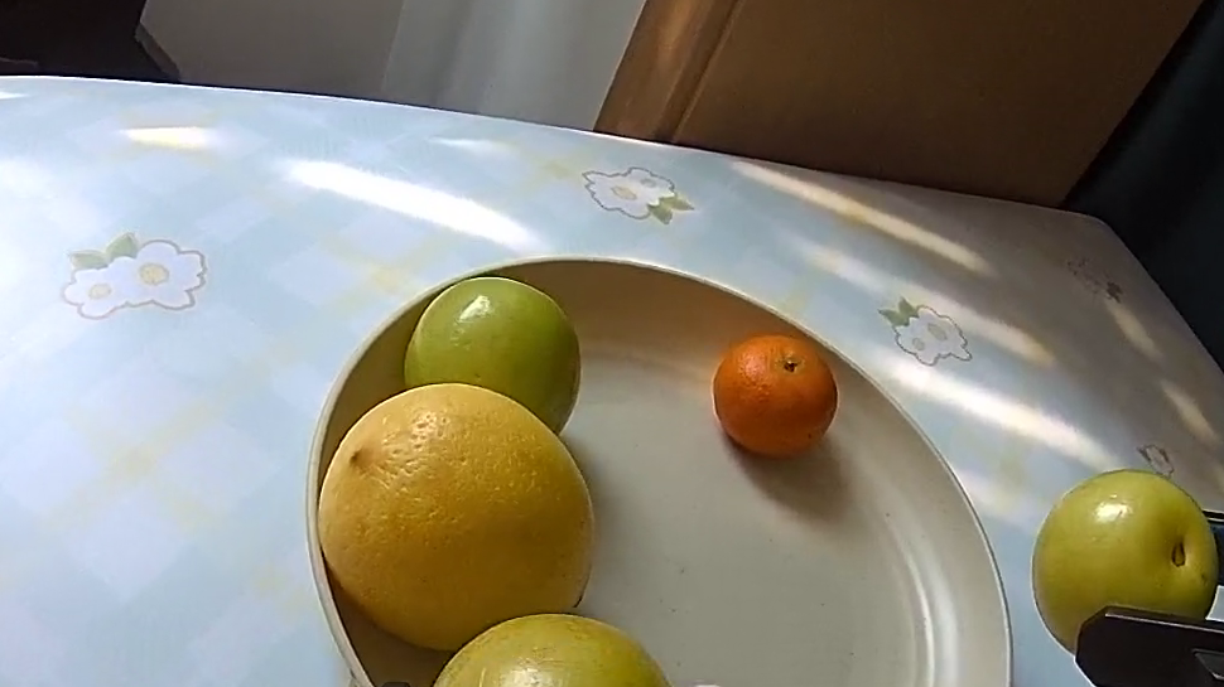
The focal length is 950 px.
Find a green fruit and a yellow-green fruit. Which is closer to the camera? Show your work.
Green fruit: at (488, 332), depth ≈ 22.9 cm
Yellow-green fruit: at (453, 508), depth ≈ 18.5 cm
Depths: 18.5 < 22.9
Closer: yellow-green fruit
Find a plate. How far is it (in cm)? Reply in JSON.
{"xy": [825, 588], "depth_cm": 26.8}
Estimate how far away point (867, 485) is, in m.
0.29
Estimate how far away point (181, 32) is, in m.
0.87
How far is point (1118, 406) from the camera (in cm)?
40.3
